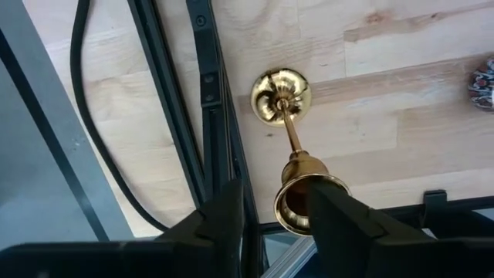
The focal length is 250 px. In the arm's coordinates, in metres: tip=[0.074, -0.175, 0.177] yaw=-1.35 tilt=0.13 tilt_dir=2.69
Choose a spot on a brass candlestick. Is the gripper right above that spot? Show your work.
Brass candlestick: at (282, 95)
Where the gripper would land: (271, 85)
Gap right in the image ≈ 0.011 m
Gap up in the image ≈ -0.010 m
Image right, in the arm's axes = (cos(yaw), sin(yaw)) = (cos(-1.35), sin(-1.35)) = (0.219, -0.976)
Image up, in the arm's axes = (-sin(yaw), cos(yaw)) = (0.976, 0.219)
Move = gap right * image right + gap up * image up = 0.011 * (0.219, -0.976) + (-0.010) * (0.976, 0.219) = (-0.007, -0.013) m
New position = tip + move = (0.074, -0.175) + (-0.007, -0.013) = (0.067, -0.188) m
Length of the move = sqrt((-0.007)^2 + (-0.013)^2) = 0.015 m
Lined up (within 0.02 m)? 0.015 < 0.02, so yes
